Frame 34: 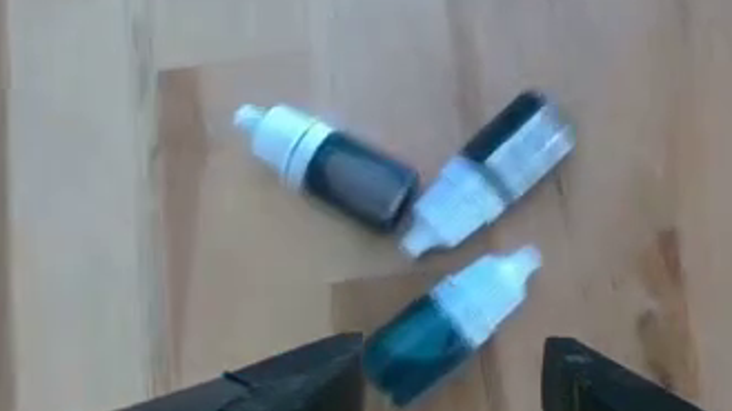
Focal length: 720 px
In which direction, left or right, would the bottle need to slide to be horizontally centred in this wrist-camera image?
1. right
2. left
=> 2. left
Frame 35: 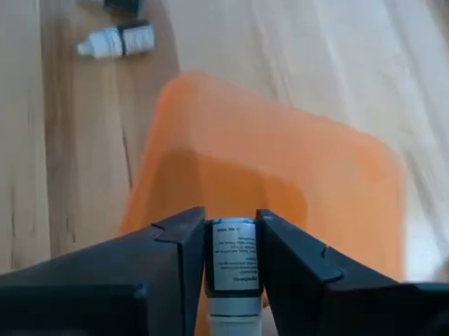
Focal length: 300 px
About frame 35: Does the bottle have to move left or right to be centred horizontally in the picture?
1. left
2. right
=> 2. right
